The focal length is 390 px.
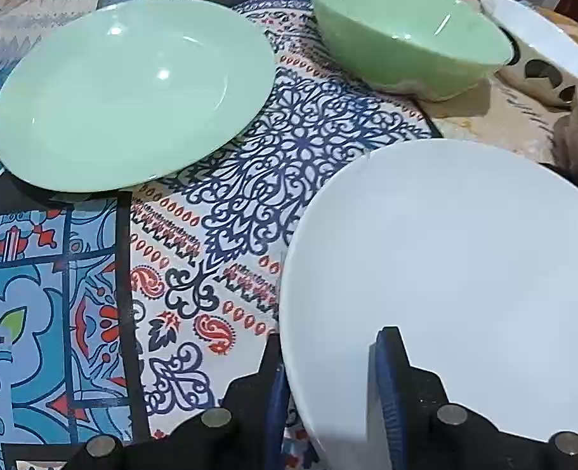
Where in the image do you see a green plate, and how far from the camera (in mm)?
(127, 95), 213 mm

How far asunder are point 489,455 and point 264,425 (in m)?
0.05

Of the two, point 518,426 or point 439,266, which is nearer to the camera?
point 518,426

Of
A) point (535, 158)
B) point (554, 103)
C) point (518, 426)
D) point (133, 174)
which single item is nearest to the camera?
point (518, 426)

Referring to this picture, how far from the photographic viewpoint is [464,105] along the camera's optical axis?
0.23 m

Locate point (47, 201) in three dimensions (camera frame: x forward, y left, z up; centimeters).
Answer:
(17.1, 12.4, 1.8)

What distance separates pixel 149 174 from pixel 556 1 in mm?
2460

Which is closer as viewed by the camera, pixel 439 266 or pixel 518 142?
pixel 439 266

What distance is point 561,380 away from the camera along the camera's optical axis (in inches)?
4.88

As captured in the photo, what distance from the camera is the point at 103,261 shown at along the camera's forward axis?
0.16 meters

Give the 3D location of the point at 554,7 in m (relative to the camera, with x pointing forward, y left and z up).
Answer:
(1.579, -1.474, 1.344)

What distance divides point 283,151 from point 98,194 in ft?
0.31

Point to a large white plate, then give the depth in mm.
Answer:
(470, 292), 143 mm

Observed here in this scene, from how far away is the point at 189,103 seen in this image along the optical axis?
0.694 feet

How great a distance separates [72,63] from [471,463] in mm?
295

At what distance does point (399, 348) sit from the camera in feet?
0.33

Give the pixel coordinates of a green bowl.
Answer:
[407, 32]

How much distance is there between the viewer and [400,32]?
26.3cm

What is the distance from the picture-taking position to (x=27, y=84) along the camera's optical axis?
7.87 inches

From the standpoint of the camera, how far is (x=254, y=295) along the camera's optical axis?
154 mm

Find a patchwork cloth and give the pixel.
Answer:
[7,317]
